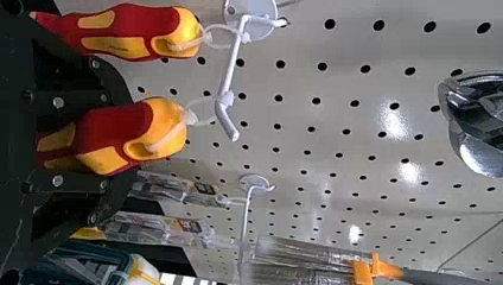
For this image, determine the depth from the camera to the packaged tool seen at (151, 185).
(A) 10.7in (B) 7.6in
A
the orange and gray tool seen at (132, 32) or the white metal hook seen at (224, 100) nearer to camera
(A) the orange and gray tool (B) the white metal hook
B
